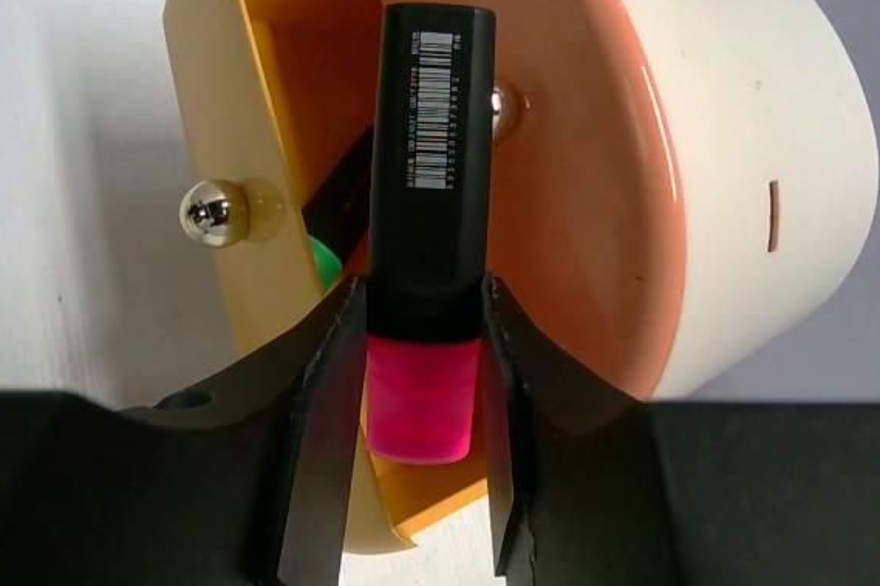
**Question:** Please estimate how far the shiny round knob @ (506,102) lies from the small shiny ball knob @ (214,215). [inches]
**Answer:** Around 3.9in

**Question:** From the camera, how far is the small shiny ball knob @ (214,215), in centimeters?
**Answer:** Around 19.2cm

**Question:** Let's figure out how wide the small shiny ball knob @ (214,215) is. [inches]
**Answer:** Around 0.8in

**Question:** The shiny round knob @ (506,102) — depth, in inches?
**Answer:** Around 6.9in

